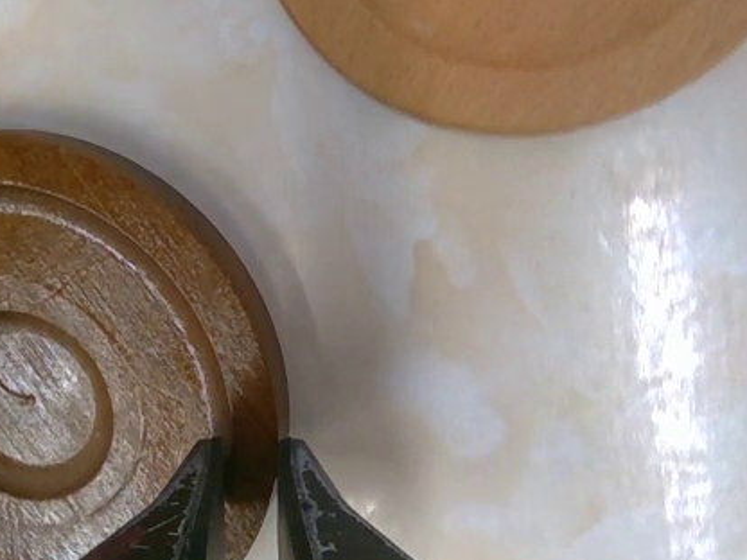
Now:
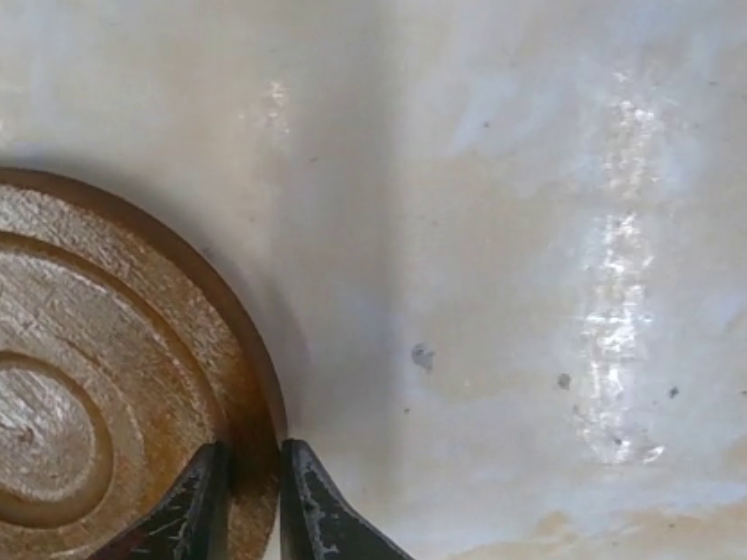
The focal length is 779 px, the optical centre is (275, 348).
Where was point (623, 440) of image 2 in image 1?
out of view
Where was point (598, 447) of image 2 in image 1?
out of view
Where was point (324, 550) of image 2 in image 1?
on the gripper
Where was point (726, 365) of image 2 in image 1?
out of view
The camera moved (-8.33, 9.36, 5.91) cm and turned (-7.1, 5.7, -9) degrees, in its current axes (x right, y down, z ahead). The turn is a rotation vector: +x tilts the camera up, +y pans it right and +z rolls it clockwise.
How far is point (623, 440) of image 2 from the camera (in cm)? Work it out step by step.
Same point in image 1: out of view, so can't triangulate
Estimated depth ≈ 14.4 cm
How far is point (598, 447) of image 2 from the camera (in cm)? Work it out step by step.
Same point in image 1: out of view, so can't triangulate
Estimated depth ≈ 14.6 cm
